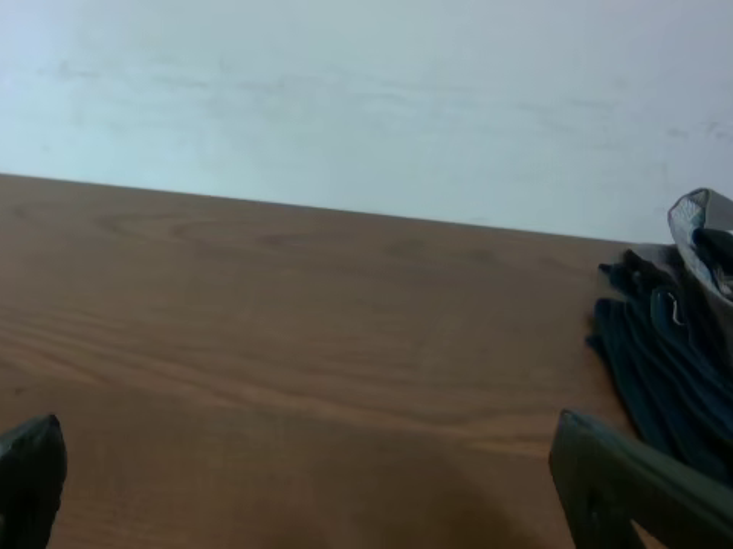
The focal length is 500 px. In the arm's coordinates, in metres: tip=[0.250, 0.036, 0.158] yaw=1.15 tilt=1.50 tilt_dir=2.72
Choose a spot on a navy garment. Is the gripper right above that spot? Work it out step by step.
Navy garment: at (694, 414)
Where the gripper would land: below the picture
Gap right in the picture: about 0.239 m
Gap up in the picture: about 0.156 m
Picture right, in the arm's axes = (cos(yaw), sin(yaw)) = (cos(1.15), sin(1.15)) = (0.408, 0.913)
Picture up, in the arm's axes = (-sin(yaw), cos(yaw)) = (-0.913, 0.408)
Move = gap right * picture right + gap up * picture up = 0.239 * (0.408, 0.913) + 0.156 * (-0.913, 0.408) = (-0.045, 0.282) m
Target = tip + move = (0.250, 0.036) + (-0.045, 0.282) = (0.205, 0.318) m
Distance to move = sqrt((-0.045)^2 + 0.282^2) = 0.286 m
Lined up (within 0.02 m)? 0.286 >= 0.02, so no
